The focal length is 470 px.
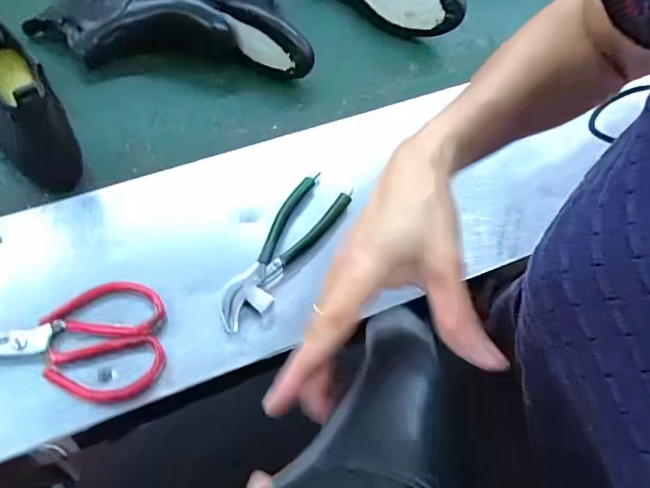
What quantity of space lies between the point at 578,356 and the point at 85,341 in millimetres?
374

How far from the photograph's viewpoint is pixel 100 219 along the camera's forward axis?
462mm

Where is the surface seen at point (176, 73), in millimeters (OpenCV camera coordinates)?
(-197, -224, 605)

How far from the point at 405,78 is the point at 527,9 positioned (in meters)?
0.390

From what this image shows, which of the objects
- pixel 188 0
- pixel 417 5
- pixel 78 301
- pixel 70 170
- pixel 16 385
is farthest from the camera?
pixel 417 5

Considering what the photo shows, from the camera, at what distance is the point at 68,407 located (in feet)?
1.216

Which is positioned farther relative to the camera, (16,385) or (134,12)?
(134,12)

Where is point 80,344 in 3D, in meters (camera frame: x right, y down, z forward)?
(-0.217, 0.089, 0.397)

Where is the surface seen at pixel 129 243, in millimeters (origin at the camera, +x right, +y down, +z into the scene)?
(-197, -1, 454)

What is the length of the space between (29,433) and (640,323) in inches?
16.22

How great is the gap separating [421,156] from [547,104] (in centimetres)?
12.3

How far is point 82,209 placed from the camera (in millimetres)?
466

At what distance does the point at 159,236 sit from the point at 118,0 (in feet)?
1.145

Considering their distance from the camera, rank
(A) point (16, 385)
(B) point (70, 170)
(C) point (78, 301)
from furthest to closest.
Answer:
(B) point (70, 170) → (C) point (78, 301) → (A) point (16, 385)

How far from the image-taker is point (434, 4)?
0.636 m

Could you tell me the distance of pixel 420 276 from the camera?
256 mm

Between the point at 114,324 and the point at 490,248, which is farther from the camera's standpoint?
the point at 490,248

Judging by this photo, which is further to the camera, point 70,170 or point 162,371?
point 70,170

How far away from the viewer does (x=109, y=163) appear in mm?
528

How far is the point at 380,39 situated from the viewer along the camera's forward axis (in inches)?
27.03

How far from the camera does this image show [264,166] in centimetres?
51.4

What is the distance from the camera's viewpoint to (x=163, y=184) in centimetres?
49.1

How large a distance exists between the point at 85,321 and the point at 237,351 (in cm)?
14.0
